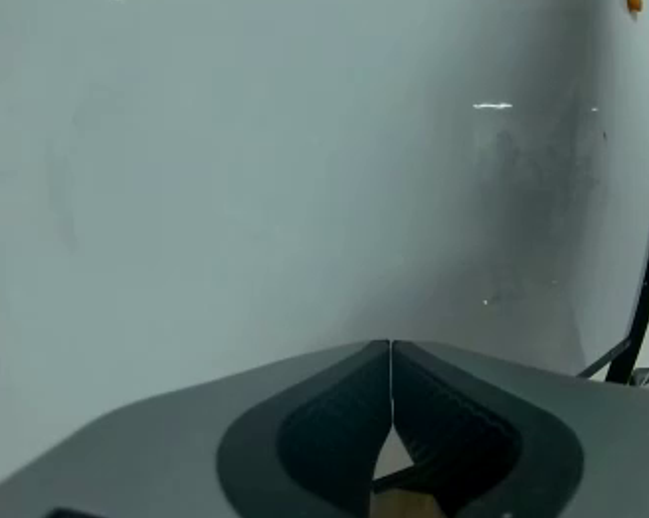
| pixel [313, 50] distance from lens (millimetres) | 113 |
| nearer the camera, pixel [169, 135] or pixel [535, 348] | pixel [169, 135] |
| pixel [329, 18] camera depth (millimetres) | 109 |
